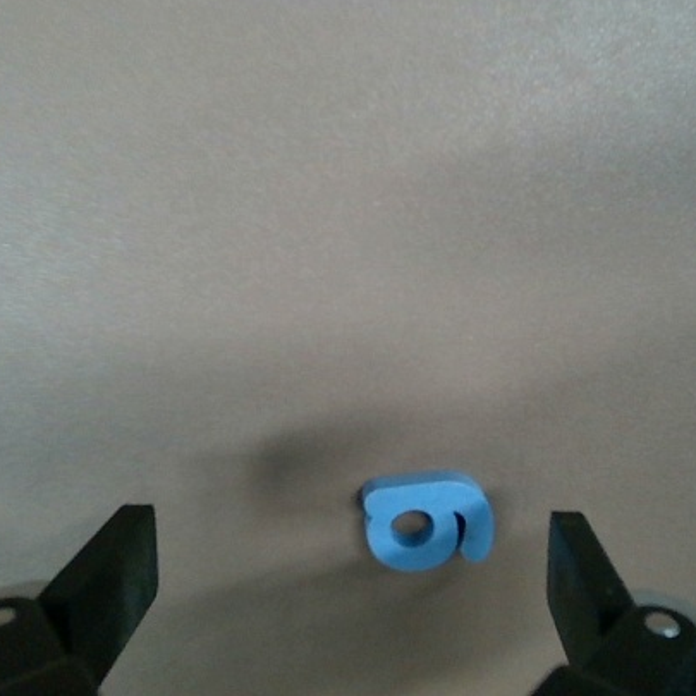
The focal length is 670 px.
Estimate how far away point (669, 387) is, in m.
0.179
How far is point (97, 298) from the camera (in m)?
0.169
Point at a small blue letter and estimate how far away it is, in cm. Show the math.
Location: (452, 499)
Opposite edges: (367, 528), (491, 512)
Span in the image = sqrt((491 - 367)**2 + (528 - 512)**2) = 125 px
True span ~ 3.2 cm
Distance = focal length * true span / span in the image = 670 * 3.2 / 125 = 17.2 cm
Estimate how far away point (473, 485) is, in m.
0.174
